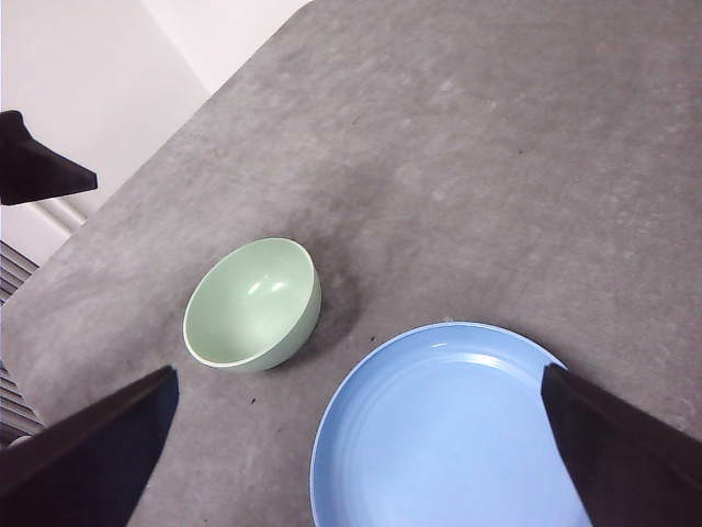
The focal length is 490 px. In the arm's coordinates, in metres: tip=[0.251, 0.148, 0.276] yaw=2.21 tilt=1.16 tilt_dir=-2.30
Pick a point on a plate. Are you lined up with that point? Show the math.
Plate: at (439, 429)
Going straight down, the gripper lands: below the picture
Offset right in the picture ≈ -0.045 m
Offset up in the picture ≈ 0.094 m
Picture right, in the arm's axes = (cos(yaw), sin(yaw)) = (cos(2.21), sin(2.21)) = (-0.597, 0.803)
Picture up, in the arm's axes = (-sin(yaw), cos(yaw)) = (-0.803, -0.597)
Move = offset right * picture right + offset up * picture up = -0.045 * (-0.597, 0.803) + 0.094 * (-0.803, -0.597) = (-0.049, -0.092) m
New position = tip + move = (0.251, 0.148) + (-0.049, -0.092) = (0.202, 0.056) m
Distance to move = sqrt((-0.049)^2 + (-0.092)^2) = 0.104 m
Lined up (within 0.02 m)? 0.104 >= 0.02, so no
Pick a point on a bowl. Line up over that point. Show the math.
Bowl: at (250, 304)
Going straight down, the gripper lands: below the picture
Offset right in the picture ≈ -0.231 m
Offset up in the picture ≈ 0.261 m
Picture right, in the arm's axes = (cos(yaw), sin(yaw)) = (cos(2.21), sin(2.21)) = (-0.597, 0.803)
Picture up, in the arm's axes = (-sin(yaw), cos(yaw)) = (-0.803, -0.597)
Move = offset right * picture right + offset up * picture up = -0.231 * (-0.597, 0.803) + 0.261 * (-0.803, -0.597) = (-0.072, -0.341) m
New position = tip + move = (0.251, 0.148) + (-0.072, -0.341) = (0.179, -0.193) m
Distance to move = sqrt((-0.072)^2 + (-0.341)^2) = 0.349 m
Lined up before moving (within 0.02 m)? 0.349 >= 0.02, so no
